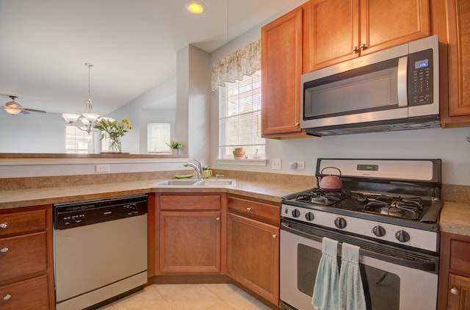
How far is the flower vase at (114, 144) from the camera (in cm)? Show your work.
Endpoints: (115, 137), (115, 152)
Physical span ≈ 17.6 cm
Span in the image = 152 - 137 = 15 px
Focal length ≈ 210 px
Depth = focal length · physical span / span in the image = 210 · 17.6 / 15 = 246.4 cm
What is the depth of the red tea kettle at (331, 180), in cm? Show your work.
Endpoints: (318, 182), (342, 182)
Physical span ≈ 17.4 cm
Span in the image = 342 - 318 = 24 px
Depth = focal length · physical span / span in the image = 210 · 17.4 / 24 = 152.2 cm
